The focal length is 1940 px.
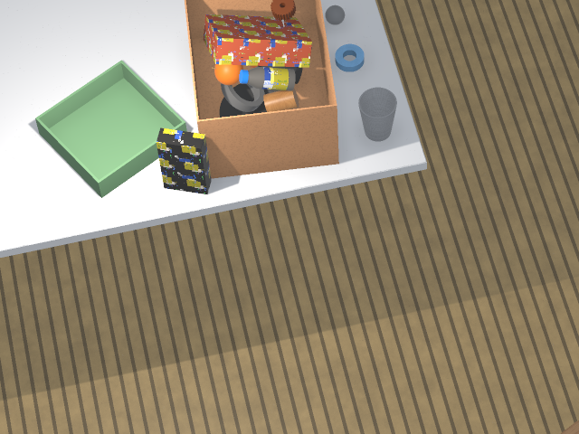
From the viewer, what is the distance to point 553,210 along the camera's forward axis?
4998mm

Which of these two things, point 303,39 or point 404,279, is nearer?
point 303,39

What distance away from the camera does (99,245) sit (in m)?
5.00

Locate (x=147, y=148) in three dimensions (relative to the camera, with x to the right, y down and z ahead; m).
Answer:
(-0.313, -0.151, 4.290)

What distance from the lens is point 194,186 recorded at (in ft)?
14.01

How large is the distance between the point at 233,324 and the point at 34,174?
763mm

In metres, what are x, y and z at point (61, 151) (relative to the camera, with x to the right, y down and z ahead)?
(-0.508, -0.146, 4.332)

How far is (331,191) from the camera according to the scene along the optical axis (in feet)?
16.59

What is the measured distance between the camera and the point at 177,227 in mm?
5017

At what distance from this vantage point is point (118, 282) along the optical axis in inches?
194.23

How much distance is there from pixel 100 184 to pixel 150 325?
0.70m

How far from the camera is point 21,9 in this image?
4597mm

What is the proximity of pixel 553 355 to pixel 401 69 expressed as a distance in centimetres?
95.7

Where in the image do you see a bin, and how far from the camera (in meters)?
(109, 127), 4.395 meters

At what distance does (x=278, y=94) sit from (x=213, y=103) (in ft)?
0.68

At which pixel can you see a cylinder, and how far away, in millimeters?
[280,100], 4271 millimeters

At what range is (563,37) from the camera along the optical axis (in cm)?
530.1
